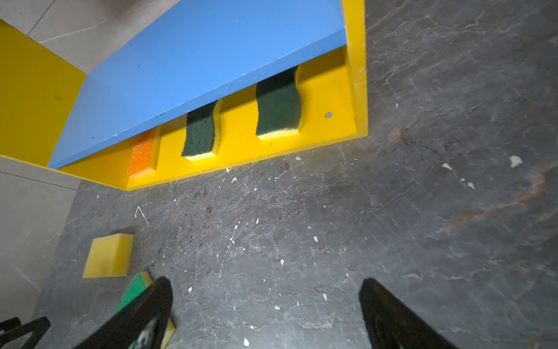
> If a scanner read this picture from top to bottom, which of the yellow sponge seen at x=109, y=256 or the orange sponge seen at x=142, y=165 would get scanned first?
the orange sponge
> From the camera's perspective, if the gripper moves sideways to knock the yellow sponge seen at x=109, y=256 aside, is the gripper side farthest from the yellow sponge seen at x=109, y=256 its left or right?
right
